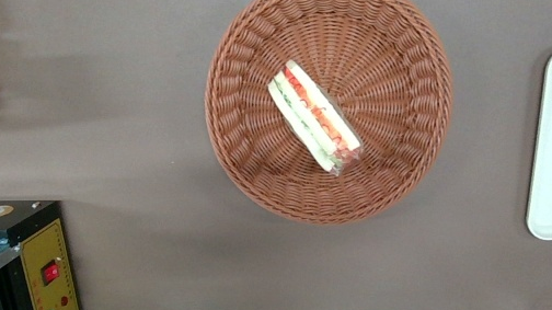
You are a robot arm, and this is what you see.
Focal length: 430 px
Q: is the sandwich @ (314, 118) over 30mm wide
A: Yes.
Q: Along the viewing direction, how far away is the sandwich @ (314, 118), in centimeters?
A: 47.5
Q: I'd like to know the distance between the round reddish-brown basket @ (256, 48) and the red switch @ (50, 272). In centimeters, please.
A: 40.9
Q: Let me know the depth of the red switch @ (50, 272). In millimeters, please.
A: 580
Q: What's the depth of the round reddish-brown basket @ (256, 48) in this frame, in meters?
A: 0.524
